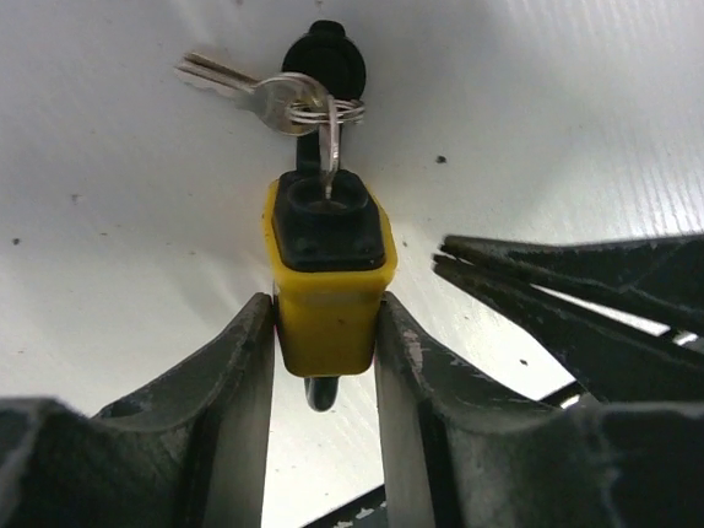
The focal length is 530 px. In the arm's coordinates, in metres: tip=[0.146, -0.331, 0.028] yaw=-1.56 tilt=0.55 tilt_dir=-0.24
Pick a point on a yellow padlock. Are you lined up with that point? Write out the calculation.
Yellow padlock: pixel (328, 264)
Spot straight below the gripper: (325, 301)
Gap right in the image ≈ -0.003 m
Gap up in the image ≈ 0.021 m
Image right, in the arm's axes = (cos(yaw), sin(yaw)) = (cos(-1.56), sin(-1.56)) = (0.011, -1.000)
Image up, in the arm's axes = (-sin(yaw), cos(yaw)) = (1.000, 0.011)
Move = gap right × image right + gap up × image up = -0.003 × (0.011, -1.000) + 0.021 × (1.000, 0.011) = (0.021, 0.003) m
Target = tip + move = (0.146, -0.331) + (0.021, 0.003) = (0.167, -0.328) m
Length of the move = √(0.021² + 0.003²) = 0.021 m
Lined up (within 0.02 m)? 0.021 ≥ 0.02, so no
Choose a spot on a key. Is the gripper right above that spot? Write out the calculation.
Key: pixel (330, 157)
Spot straight below the gripper: (325, 301)
Gap right in the image ≈ 0.001 m
Gap up in the image ≈ 0.042 m
Image right, in the arm's axes = (cos(yaw), sin(yaw)) = (cos(-1.56), sin(-1.56)) = (0.011, -1.000)
Image up, in the arm's axes = (-sin(yaw), cos(yaw)) = (1.000, 0.011)
Move = gap right × image right + gap up × image up = 0.001 × (0.011, -1.000) + 0.042 × (1.000, 0.011) = (0.042, -0.001) m
Target = tip + move = (0.146, -0.331) + (0.042, -0.001) = (0.188, -0.332) m
Length of the move = √(0.042² + (-0.001)²) = 0.042 m
Lined up (within 0.02 m)? 0.042 ≥ 0.02, so no
